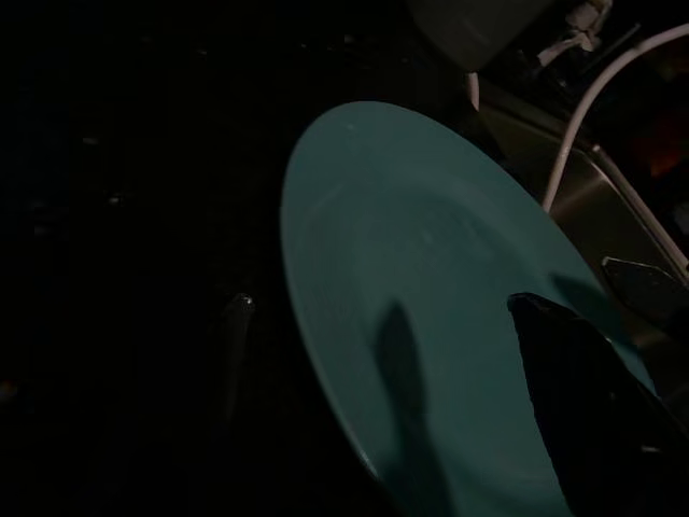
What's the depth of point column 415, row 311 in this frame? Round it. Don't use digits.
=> sixteen centimetres
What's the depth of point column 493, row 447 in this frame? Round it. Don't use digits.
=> fifteen centimetres
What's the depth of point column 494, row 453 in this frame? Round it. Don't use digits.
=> fourteen centimetres
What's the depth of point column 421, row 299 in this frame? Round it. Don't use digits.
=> seventeen centimetres
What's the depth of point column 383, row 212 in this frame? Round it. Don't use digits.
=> nineteen centimetres
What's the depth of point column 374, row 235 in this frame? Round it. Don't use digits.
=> seventeen centimetres
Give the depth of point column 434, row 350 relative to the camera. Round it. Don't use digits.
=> sixteen centimetres
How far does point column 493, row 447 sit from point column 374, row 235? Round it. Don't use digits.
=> nine centimetres
